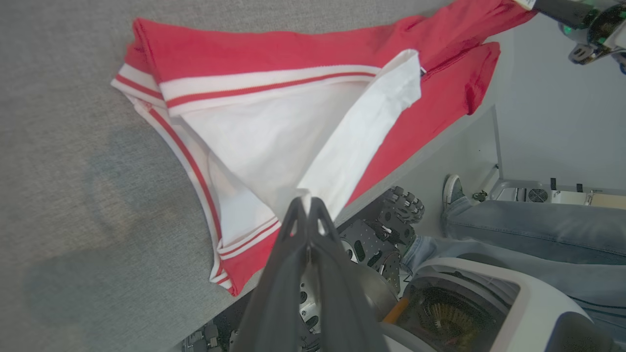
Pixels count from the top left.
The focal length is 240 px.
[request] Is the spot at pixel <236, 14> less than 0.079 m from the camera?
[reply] no
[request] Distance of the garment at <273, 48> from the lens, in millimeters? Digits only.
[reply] 155
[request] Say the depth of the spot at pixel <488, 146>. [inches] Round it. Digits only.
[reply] 46
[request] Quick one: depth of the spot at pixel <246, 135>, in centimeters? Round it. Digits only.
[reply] 13
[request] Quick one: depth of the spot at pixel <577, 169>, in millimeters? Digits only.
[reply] 931
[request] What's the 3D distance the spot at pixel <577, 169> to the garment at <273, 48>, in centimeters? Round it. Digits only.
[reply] 135
